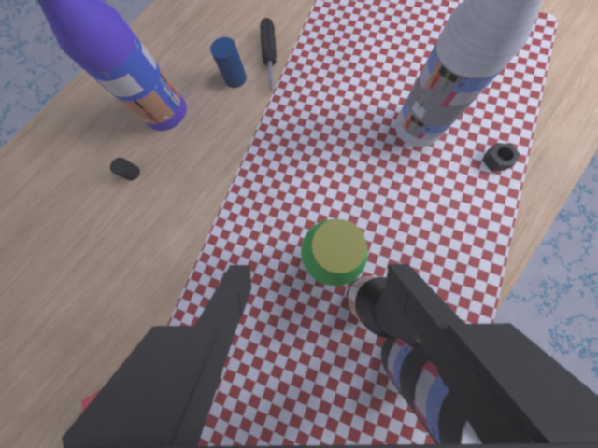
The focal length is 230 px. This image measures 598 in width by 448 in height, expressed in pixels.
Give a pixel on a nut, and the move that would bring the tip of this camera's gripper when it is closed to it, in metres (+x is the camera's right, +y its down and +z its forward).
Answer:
(505, 155), offset (0.216, -0.102, 0.134)

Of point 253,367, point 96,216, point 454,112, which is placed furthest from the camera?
point 96,216

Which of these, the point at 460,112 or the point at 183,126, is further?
the point at 183,126

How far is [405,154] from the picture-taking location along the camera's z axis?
0.266 m

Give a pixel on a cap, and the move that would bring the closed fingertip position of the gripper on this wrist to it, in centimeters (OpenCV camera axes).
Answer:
[124,169], offset (-21.0, -8.9, 14.7)

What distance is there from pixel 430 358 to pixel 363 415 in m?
0.113

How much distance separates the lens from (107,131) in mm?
303

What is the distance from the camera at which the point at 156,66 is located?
245 millimetres

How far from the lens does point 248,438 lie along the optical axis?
0.716 feet

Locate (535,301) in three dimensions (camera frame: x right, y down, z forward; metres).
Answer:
(0.893, 0.294, 0.871)

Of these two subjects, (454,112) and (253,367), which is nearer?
(454,112)

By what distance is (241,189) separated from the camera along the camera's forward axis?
0.892 feet

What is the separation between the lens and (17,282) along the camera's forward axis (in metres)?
0.268

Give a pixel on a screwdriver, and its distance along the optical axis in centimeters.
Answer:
(268, 48), 28.9 centimeters

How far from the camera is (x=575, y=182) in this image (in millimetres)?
246

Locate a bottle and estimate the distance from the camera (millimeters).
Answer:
(334,252), 128 millimeters

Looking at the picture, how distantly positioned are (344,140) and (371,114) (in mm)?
48

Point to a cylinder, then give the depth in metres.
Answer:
(228, 62), 0.266 metres

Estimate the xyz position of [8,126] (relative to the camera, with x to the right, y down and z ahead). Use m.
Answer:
(-1.534, -0.516, 1.222)

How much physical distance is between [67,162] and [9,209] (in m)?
0.089

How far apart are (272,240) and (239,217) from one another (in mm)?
47

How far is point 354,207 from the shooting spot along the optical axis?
257 millimetres
